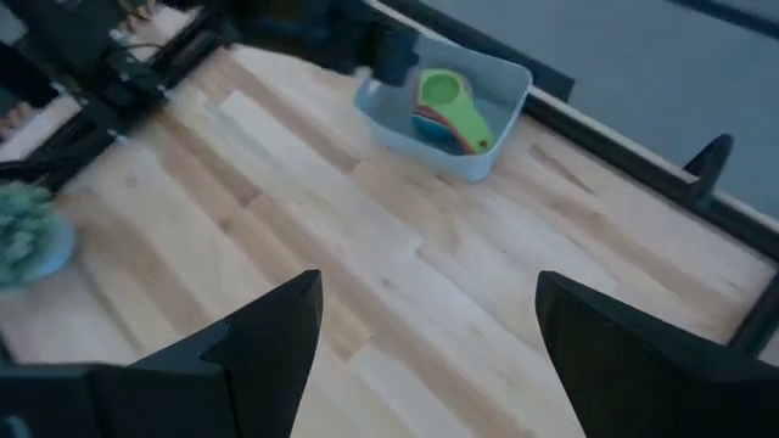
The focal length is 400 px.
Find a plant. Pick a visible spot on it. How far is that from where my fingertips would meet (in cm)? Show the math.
Where the fingertips would meet: pixel (431, 289), depth ≈ 10.9 cm
Plant: pixel (26, 200), depth ≈ 52.1 cm
Ahead = object depth - fingertip depth = 52.1 - 10.9 = 41.2 cm
Right of the fingertips ≈ -50.1 cm
Down from the fingertips ≈ -4.8 cm
Total distance = √(ahead² + right² + down²) = √(41.2² + (-50.1)² + (-4.8)²) = 65.0 cm
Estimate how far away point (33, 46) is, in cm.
53.2
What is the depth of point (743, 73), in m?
1.40
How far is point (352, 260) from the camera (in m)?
0.52
